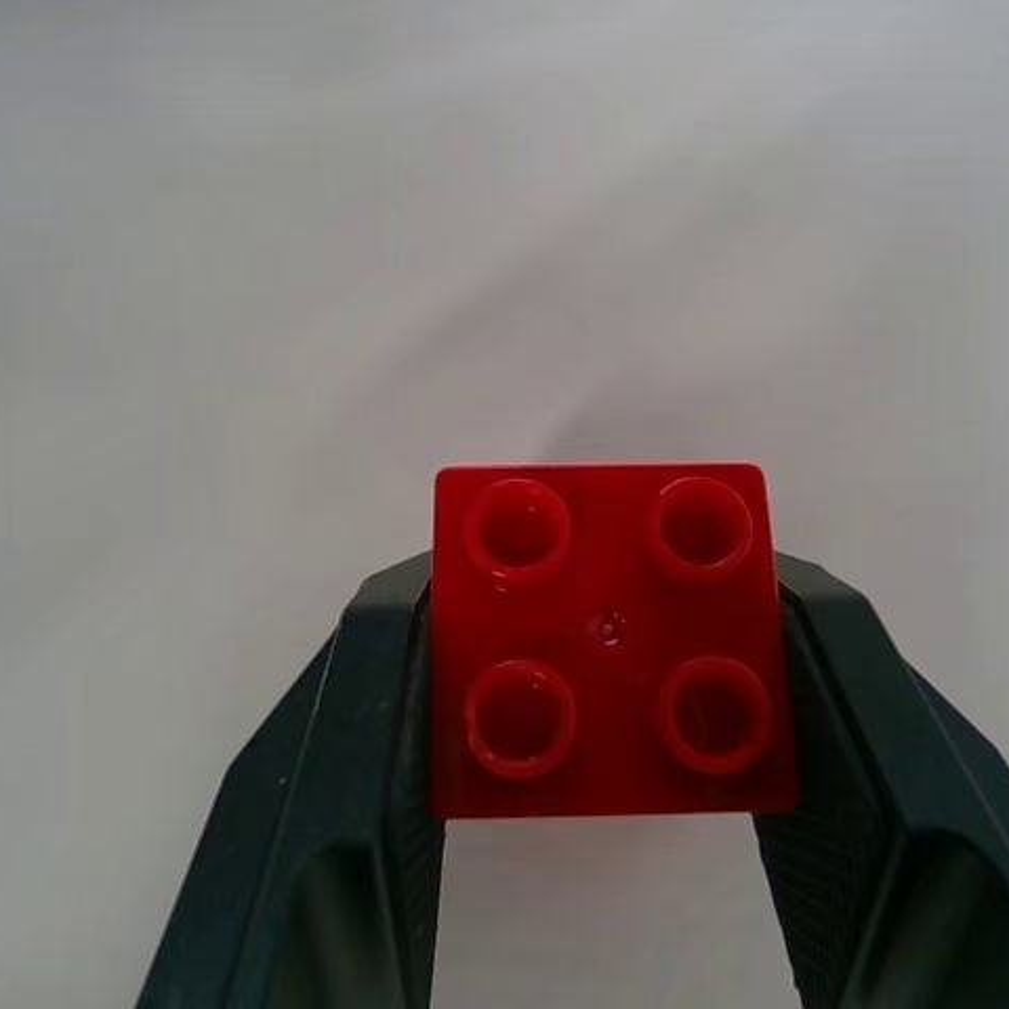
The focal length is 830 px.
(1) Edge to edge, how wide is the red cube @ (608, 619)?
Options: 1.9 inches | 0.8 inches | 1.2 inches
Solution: 1.2 inches
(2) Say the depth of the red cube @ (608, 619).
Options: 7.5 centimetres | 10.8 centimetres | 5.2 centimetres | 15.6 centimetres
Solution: 7.5 centimetres
